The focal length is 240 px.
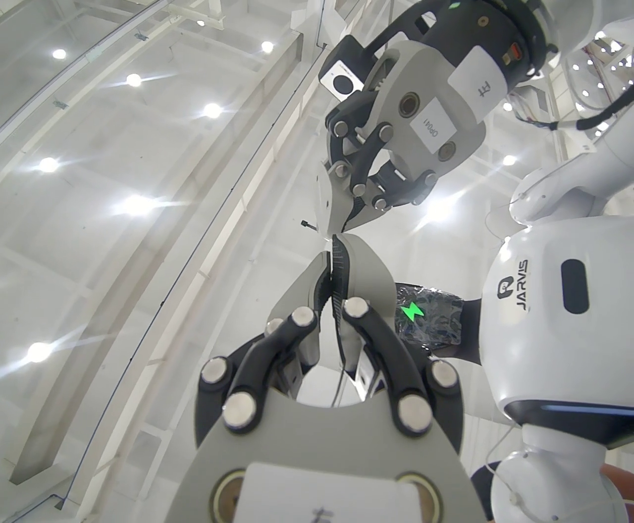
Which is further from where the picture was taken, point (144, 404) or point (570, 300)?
point (144, 404)

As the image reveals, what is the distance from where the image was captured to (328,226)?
15.6 centimetres

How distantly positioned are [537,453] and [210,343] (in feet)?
22.37

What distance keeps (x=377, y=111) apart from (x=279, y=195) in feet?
20.95

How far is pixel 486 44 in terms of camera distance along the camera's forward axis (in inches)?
4.34

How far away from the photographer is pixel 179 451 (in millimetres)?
5114

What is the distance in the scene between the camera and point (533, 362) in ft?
0.89

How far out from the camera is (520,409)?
0.951 feet

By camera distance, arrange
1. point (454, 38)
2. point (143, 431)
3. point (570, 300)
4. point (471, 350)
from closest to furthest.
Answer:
point (454, 38)
point (570, 300)
point (471, 350)
point (143, 431)

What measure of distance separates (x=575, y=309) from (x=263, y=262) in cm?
628.0

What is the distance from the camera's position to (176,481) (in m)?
4.74

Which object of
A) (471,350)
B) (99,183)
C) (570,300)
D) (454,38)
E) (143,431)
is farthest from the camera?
(143,431)

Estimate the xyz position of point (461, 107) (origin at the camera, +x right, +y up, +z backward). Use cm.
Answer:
(7.2, 7.5, -12.5)

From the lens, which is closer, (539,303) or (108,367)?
(539,303)

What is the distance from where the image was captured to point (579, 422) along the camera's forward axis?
0.760 feet

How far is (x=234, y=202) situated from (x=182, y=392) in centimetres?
490.5

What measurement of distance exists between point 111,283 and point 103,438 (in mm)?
3016

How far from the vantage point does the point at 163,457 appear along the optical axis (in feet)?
16.23

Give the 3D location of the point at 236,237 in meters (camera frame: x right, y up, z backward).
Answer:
(-2.402, 0.292, -6.210)

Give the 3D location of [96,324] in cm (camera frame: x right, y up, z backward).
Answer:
(-479.9, -157.8, -447.5)

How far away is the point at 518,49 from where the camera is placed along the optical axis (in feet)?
0.36

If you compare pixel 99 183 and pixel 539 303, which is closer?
pixel 539 303

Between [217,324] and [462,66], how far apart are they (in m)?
6.82
